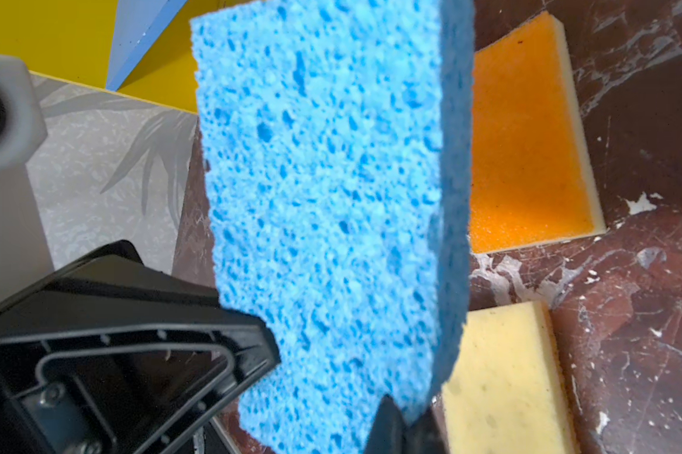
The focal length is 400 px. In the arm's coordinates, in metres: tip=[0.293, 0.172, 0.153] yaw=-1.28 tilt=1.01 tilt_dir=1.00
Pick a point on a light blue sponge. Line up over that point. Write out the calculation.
Light blue sponge: at (333, 76)
Spot straight below the gripper: (607, 346)
Offset right in the image ≈ 0.011 m (measured in the arm's xy plane; from this camera angle, the point appears left of the landing spot)
Offset up in the image ≈ 0.068 m
Image right, in the arm's axes = (cos(yaw), sin(yaw)) = (cos(-1.28), sin(-1.28)) = (0.287, -0.958)
Image up, in the arm's axes = (-sin(yaw), cos(yaw)) = (0.958, 0.287)
Move = offset right × image right + offset up × image up = 0.011 × (0.287, -0.958) + 0.068 × (0.958, 0.287) = (0.068, 0.009) m
Target = tip + move = (0.293, 0.172) + (0.068, 0.009) = (0.361, 0.181) m
Length of the move = √(0.068² + 0.009²) = 0.069 m
Lined up before the move (within 0.02 m)? 0.069 ≥ 0.02, so no
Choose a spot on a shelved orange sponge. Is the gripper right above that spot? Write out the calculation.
Shelved orange sponge: at (536, 203)
Spot straight below the gripper: (607, 346)
Offset right in the image ≈ -0.020 m
Offset up in the image ≈ 0.066 m
Image right, in the arm's axes = (cos(yaw), sin(yaw)) = (cos(-1.28), sin(-1.28)) = (0.287, -0.958)
Image up, in the arm's axes = (-sin(yaw), cos(yaw)) = (0.958, 0.287)
Move = offset right × image right + offset up × image up = -0.020 × (0.287, -0.958) + 0.066 × (0.958, 0.287) = (0.057, 0.038) m
Target = tip + move = (0.293, 0.172) + (0.057, 0.038) = (0.350, 0.210) m
Length of the move = √(0.057² + 0.038²) = 0.069 m
Lined up (within 0.02 m)? 0.069 ≥ 0.02, so no
